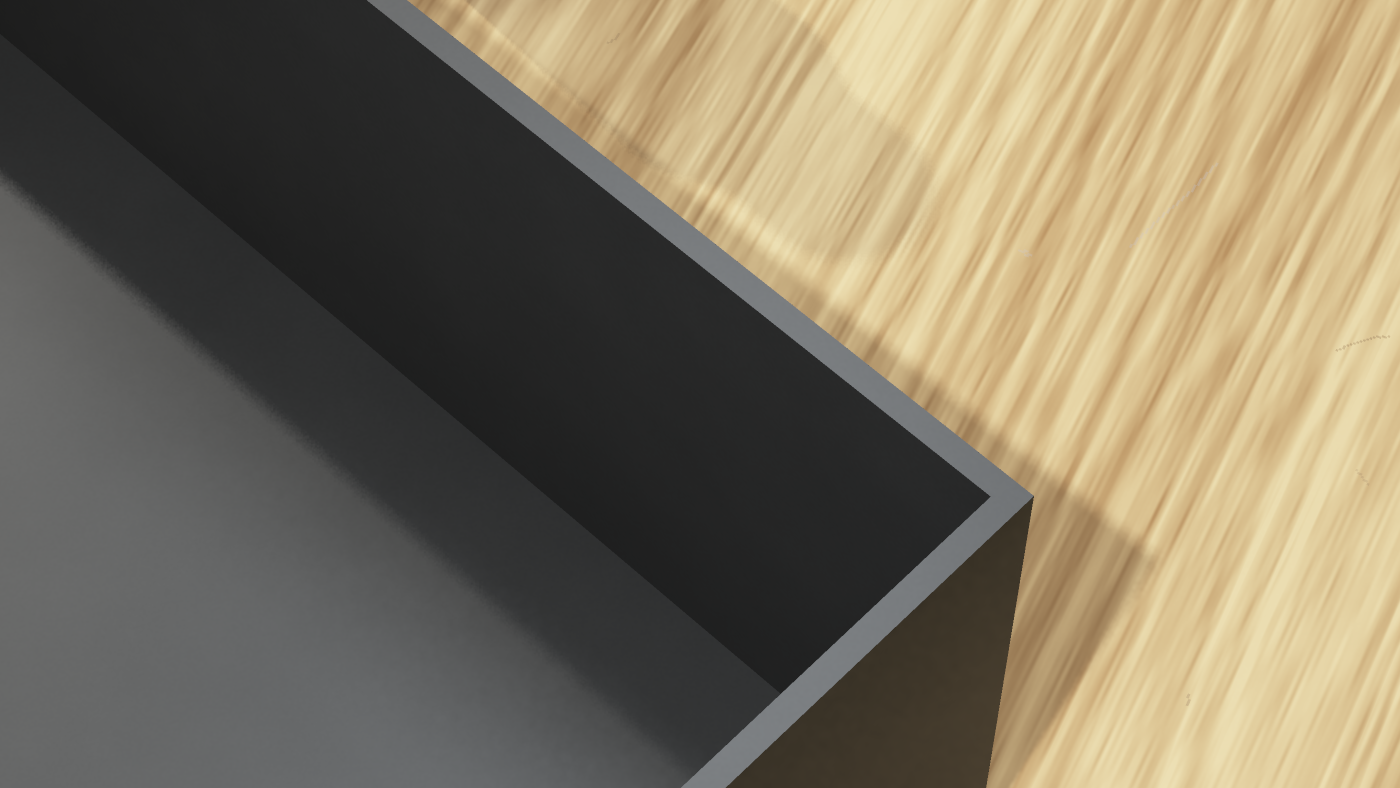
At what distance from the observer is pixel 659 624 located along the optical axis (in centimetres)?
67.1

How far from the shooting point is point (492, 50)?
745 millimetres

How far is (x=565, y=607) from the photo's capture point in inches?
26.50

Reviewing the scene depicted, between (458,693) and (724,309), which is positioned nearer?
(724,309)

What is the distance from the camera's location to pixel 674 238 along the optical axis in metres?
0.57

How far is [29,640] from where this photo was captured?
669 mm

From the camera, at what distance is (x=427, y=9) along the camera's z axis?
0.75 m

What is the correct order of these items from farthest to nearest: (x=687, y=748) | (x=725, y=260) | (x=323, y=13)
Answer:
1. (x=687, y=748)
2. (x=323, y=13)
3. (x=725, y=260)

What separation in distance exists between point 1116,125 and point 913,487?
7.43 inches

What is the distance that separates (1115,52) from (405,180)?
0.18m

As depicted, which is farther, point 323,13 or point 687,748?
point 687,748

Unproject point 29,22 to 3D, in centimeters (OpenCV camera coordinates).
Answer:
(-13.3, -7.4, 72.6)

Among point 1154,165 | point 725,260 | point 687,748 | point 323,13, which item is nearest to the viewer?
point 725,260

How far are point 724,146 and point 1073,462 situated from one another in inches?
3.90

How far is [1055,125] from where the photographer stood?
0.74m

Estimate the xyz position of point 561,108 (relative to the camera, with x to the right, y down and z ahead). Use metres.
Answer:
(-0.028, -0.058, 0.738)

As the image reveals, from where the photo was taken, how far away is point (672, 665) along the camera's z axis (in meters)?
0.67

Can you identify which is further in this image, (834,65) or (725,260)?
(834,65)

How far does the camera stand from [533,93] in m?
0.74

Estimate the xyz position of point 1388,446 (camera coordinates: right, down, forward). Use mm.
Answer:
(131, 10, 696)

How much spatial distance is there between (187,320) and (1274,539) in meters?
0.21

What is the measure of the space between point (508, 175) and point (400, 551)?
103 mm

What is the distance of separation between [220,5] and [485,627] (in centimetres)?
12.3
